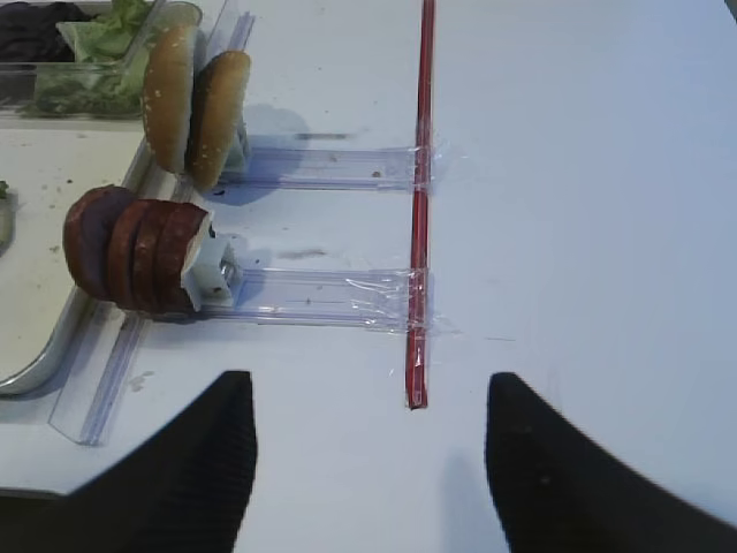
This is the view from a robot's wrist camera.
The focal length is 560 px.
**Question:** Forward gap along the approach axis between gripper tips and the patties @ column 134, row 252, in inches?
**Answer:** Approx. 7.0 inches.

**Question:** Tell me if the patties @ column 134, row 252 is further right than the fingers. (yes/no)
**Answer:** No.

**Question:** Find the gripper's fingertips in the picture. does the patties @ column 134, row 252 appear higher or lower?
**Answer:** Higher.

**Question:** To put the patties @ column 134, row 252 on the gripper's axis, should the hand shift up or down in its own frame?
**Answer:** Down.

